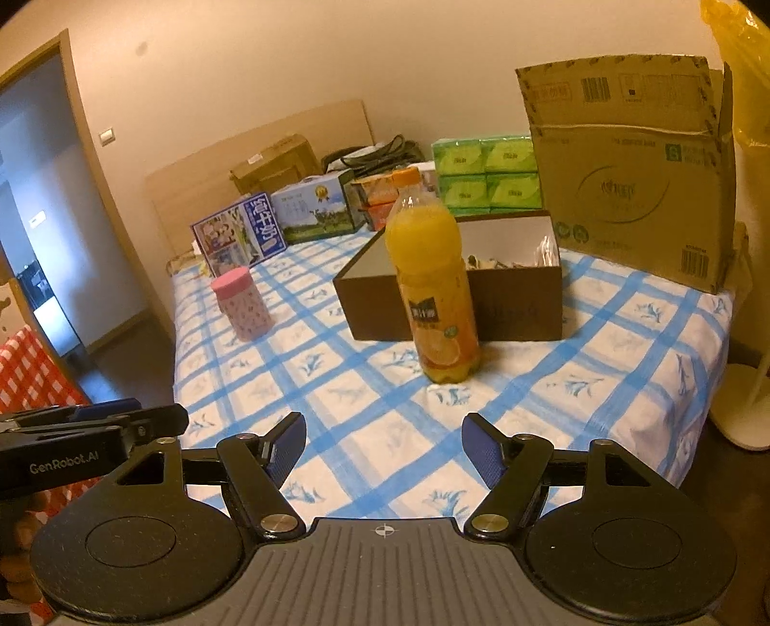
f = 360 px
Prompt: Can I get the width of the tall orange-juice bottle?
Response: About 81 mm

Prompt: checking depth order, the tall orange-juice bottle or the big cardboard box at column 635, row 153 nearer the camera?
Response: The tall orange-juice bottle

